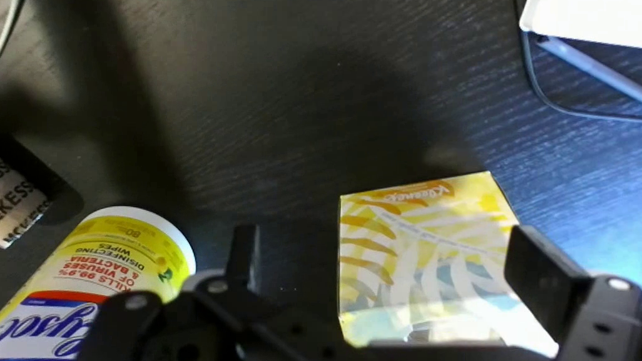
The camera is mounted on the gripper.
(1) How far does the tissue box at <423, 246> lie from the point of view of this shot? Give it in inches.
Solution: 11.0in.
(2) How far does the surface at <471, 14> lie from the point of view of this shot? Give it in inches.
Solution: 11.7in.
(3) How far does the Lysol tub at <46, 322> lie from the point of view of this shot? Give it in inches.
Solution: 10.1in.
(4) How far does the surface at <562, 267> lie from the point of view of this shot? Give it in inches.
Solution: 5.2in.
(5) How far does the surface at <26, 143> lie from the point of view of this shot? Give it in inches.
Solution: 13.9in.
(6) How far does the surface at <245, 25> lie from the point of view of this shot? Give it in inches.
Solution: 12.0in.
